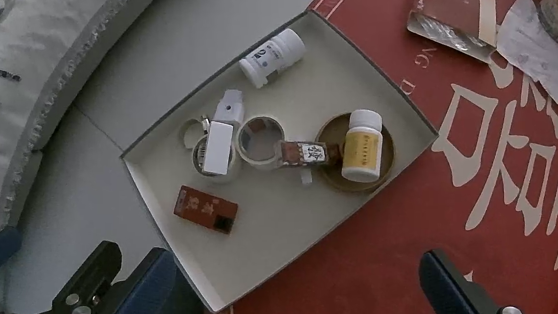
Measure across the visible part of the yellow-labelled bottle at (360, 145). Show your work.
Physical size: about 3.3 cm
Edge pixels: (344, 144), (381, 148)
Size in pixels = sqrt((381 - 344)^2 + (148 - 144)^2) = 37 px
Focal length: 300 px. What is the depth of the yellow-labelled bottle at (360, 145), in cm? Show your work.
Depth = focal length * physical size / size in pixels = 300 * 3.3 / 37 = 26.8 cm
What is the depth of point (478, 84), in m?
0.314
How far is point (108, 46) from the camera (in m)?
0.709
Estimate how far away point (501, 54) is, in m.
0.317
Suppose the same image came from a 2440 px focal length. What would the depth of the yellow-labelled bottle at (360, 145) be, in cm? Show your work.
Depth = focal length * physical size / size in pixels = 2440 * 3.3 / 37 = 217.6 cm
